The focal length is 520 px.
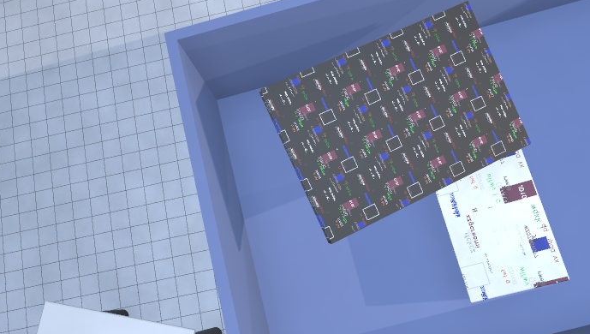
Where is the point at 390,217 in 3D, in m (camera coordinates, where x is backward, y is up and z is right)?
(-0.627, -0.061, 0.114)

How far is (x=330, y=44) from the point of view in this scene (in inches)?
24.23

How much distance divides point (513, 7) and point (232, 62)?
34.9cm

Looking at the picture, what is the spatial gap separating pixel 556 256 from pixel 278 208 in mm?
308

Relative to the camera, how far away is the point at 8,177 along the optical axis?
68.9cm

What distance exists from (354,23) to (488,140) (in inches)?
7.57

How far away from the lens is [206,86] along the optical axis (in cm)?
63.1

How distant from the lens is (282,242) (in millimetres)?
632

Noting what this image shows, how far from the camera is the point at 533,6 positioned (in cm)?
65.2

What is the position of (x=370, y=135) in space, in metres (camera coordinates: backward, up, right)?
(-0.505, 0.030, 0.073)

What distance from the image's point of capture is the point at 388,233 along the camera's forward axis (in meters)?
0.623

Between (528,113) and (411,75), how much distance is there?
8.36 inches

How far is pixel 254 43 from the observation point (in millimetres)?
567

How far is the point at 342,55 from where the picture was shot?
0.506m

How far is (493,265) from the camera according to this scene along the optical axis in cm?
53.5

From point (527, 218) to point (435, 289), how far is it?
0.136m

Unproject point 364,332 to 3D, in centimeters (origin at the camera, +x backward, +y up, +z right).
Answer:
(-59.8, -19.1, 8.0)

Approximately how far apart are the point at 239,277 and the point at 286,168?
182 millimetres
